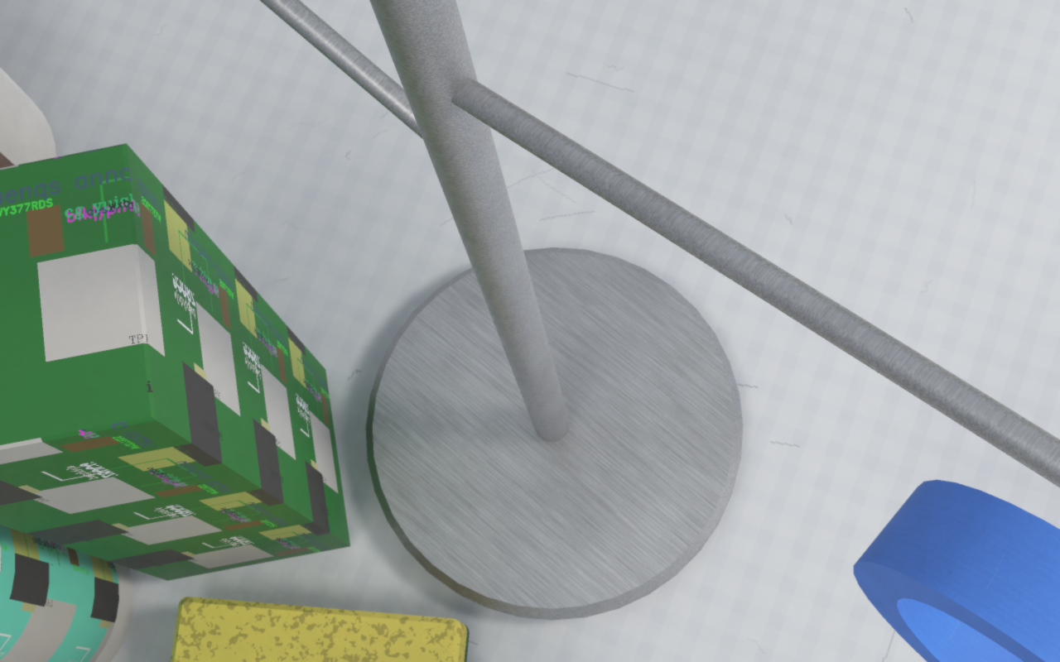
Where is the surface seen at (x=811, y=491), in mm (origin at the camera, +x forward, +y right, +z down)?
(524, 99, 57)

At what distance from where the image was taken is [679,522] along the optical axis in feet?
1.677

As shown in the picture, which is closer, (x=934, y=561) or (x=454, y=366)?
(x=934, y=561)

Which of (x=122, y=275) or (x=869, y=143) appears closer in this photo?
(x=122, y=275)

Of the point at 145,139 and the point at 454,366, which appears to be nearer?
the point at 454,366

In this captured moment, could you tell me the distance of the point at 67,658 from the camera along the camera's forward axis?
0.490 metres

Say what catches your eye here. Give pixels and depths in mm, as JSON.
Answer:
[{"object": "box", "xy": [151, 383], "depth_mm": 327}]

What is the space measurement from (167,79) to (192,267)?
0.753ft

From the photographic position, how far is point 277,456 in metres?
0.440

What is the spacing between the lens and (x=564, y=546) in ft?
1.680

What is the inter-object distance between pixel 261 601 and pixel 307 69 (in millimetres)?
207

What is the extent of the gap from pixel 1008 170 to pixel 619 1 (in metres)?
0.161

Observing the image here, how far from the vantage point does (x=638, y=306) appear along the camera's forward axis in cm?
53.3

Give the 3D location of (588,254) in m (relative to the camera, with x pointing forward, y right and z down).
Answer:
(0.540, 0.021, -0.028)

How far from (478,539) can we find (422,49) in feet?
1.017

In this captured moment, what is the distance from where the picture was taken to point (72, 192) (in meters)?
0.340

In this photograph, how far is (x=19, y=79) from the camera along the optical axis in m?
0.594

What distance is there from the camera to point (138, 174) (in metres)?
0.349
